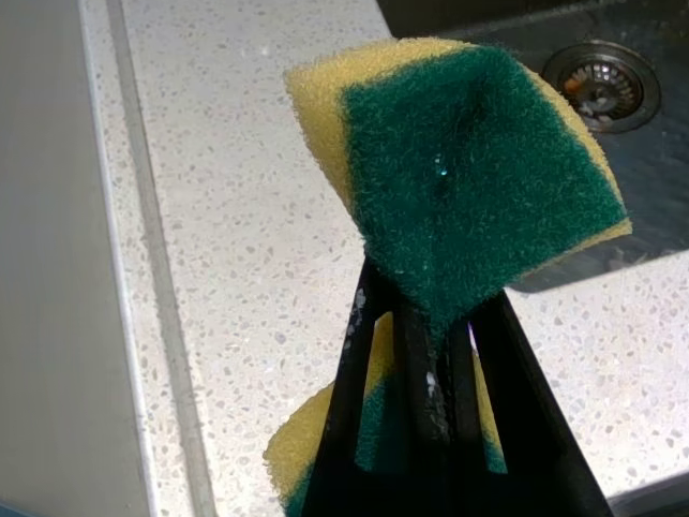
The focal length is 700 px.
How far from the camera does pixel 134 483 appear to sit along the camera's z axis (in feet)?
0.821

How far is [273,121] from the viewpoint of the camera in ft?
1.302

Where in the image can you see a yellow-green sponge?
(464,164)

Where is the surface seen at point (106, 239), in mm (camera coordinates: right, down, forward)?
(-104, -8, 307)

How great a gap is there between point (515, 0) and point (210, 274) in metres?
0.511

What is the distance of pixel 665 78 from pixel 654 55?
0.103ft

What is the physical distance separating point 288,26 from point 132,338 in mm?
234

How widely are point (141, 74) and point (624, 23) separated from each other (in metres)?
0.532

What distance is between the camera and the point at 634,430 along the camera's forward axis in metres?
0.294

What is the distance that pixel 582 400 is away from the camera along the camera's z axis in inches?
11.88

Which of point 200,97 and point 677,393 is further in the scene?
point 200,97

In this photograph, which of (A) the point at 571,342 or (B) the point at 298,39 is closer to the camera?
(A) the point at 571,342

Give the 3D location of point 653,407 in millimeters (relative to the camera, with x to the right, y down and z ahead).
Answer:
(134, 65, 299)

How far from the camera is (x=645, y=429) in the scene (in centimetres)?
29.5

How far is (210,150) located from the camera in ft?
1.271

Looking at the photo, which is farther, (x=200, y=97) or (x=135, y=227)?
(x=200, y=97)

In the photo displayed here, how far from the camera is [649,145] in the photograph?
0.656 metres

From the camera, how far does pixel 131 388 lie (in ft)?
0.904
